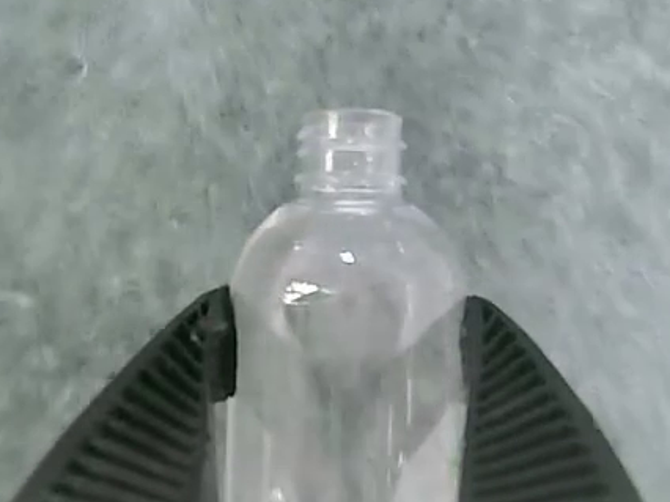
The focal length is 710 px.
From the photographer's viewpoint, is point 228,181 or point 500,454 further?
point 228,181

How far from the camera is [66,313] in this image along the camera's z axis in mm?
168

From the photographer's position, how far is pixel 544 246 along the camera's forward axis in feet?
0.674

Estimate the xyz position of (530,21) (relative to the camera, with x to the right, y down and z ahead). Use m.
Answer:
(0.059, -0.069, 0.207)

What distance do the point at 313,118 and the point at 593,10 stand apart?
0.099 metres

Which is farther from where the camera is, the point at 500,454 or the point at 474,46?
the point at 474,46

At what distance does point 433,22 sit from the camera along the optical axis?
19.8cm

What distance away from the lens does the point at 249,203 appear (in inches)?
7.13

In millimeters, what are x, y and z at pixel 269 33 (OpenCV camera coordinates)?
(-17, -57, 184)

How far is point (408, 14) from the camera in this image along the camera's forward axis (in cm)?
19.6

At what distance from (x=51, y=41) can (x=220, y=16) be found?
41mm

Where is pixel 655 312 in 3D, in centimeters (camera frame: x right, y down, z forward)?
(9.9, 1.9, 21.6)

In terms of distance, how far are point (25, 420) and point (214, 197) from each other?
0.065m

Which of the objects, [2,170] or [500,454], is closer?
[500,454]

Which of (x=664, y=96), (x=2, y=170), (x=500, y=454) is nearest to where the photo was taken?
(x=500, y=454)

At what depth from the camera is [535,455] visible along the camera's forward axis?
94 mm

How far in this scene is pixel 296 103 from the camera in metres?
0.186

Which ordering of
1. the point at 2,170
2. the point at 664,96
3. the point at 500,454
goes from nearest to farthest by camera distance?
the point at 500,454 → the point at 2,170 → the point at 664,96

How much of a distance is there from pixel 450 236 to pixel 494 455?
0.106 metres

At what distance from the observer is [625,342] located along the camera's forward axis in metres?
0.212

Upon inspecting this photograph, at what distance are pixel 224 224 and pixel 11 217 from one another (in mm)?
47

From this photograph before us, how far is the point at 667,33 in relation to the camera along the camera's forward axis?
221 millimetres

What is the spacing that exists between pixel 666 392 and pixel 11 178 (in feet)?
0.628
